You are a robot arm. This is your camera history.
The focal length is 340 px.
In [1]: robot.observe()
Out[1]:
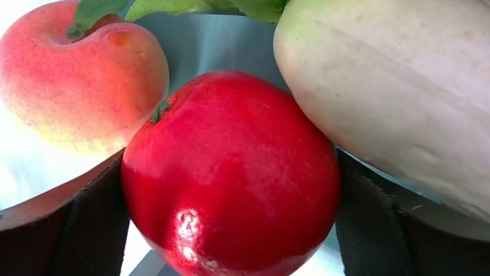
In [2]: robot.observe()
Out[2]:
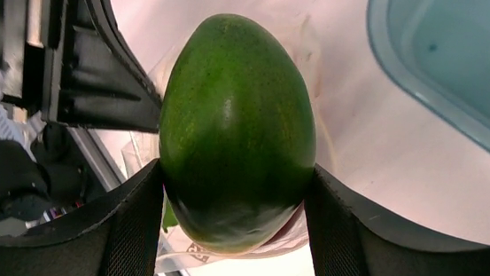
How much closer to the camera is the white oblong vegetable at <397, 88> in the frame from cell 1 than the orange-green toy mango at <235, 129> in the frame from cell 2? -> 3.1 cm
